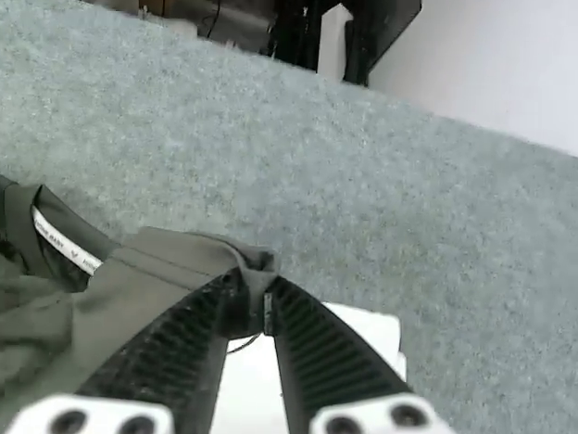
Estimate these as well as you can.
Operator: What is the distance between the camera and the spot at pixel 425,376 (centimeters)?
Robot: About 34.2 centimeters
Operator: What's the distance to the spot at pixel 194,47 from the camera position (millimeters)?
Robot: About 362 millimeters
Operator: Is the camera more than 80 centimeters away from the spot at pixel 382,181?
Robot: No
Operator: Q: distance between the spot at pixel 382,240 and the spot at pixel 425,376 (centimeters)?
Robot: About 11.4 centimeters
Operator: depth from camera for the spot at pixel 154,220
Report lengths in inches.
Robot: About 12.3 inches
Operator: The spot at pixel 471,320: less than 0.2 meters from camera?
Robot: No
